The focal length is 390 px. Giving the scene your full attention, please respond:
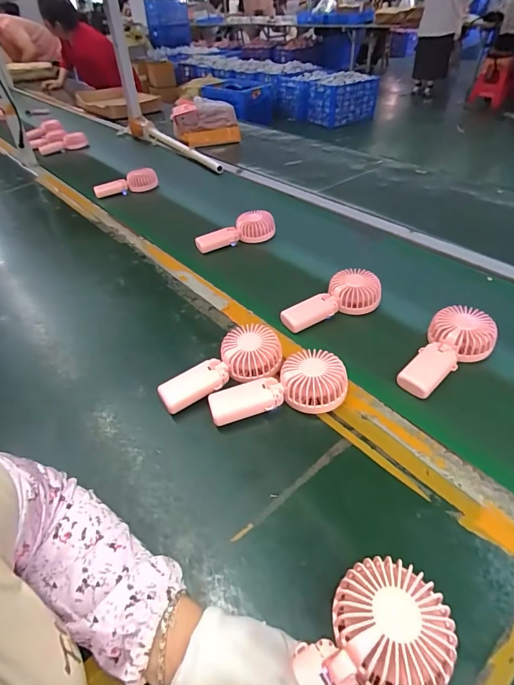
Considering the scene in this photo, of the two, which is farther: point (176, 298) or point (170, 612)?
point (176, 298)

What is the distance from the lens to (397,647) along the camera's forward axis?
29.8 cm

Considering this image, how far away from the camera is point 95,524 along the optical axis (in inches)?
14.10

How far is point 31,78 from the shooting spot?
2055 mm

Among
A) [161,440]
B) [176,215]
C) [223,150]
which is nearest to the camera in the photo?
[161,440]

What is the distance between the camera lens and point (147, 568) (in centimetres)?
32.7

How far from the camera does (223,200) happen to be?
3.808ft

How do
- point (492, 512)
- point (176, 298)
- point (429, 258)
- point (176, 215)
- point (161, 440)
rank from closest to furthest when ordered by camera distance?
point (492, 512)
point (161, 440)
point (176, 298)
point (429, 258)
point (176, 215)

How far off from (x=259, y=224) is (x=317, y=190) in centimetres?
30.1

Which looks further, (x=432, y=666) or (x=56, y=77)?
(x=56, y=77)

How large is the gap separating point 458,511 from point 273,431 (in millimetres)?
216

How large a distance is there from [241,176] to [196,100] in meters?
0.400

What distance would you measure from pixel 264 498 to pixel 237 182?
0.955 m

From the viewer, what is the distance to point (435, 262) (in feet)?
2.543

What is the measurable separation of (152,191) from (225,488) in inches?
34.74

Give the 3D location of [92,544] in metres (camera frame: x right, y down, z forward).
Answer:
(-0.143, 0.174, 0.343)

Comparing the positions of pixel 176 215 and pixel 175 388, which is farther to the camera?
pixel 176 215

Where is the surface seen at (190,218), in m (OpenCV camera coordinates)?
(-0.170, -0.319, 0.967)

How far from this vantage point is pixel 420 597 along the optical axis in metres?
0.317

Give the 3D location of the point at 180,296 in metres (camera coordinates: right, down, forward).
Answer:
(-0.143, -0.088, 0.707)

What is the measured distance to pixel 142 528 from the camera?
419 mm

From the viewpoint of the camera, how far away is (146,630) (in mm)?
299

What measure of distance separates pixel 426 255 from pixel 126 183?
79.9cm
